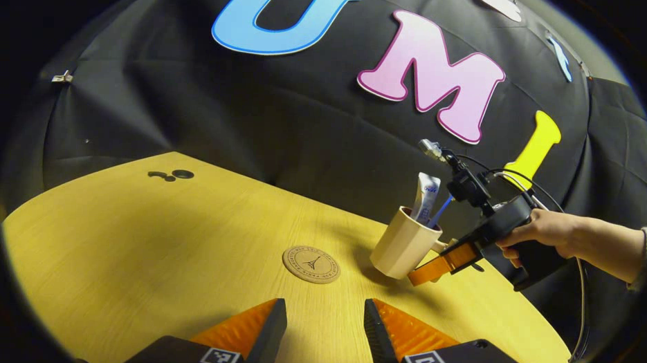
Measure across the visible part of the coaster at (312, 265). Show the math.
Actual size ≈ 9.0 cm
Edges: (282, 255), (339, 274)
Size in pixels = √((339 - 282)² + (274 - 255)²) = 60 px
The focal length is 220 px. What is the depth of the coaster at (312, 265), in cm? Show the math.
Depth = focal length × actual size / size in pixels = 220 × 9.0 / 60 = 33.0 cm
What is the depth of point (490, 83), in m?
0.377
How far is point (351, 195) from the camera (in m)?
0.569
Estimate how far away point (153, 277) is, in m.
0.168
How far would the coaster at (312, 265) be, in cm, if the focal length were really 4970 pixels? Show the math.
Depth = focal length × actual size / size in pixels = 4970 × 9.0 / 60 = 745.5 cm
